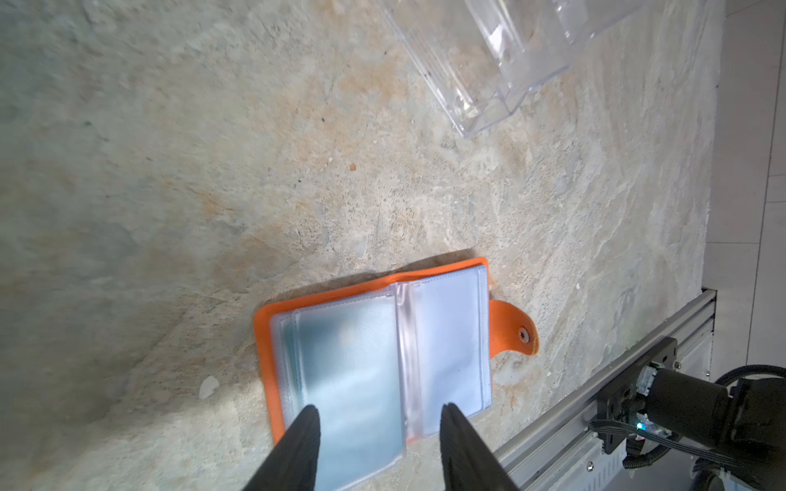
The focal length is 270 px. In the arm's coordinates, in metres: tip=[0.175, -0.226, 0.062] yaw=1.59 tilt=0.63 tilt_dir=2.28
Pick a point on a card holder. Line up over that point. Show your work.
Card holder: pixel (383, 340)
Spot straight below the gripper: (331, 367)
Error right in the image ≈ 0.028 m
Error up in the image ≈ 0.008 m
Image right, in the arm's axes = (cos(yaw), sin(yaw)) = (cos(1.59), sin(1.59)) = (-0.019, 1.000)
Image up, in the arm's axes = (-sin(yaw), cos(yaw)) = (-1.000, -0.019)
Move = error right * image right + error up * image up = 0.028 * (-0.019, 1.000) + 0.008 * (-1.000, -0.019) = (-0.009, 0.028) m
Target = tip + move = (0.175, -0.226) + (-0.009, 0.028) = (0.166, -0.198) m
Distance to move = sqrt((-0.009)^2 + 0.028^2) = 0.029 m
Already lined up (within 0.02 m)? 0.029 >= 0.02, so no
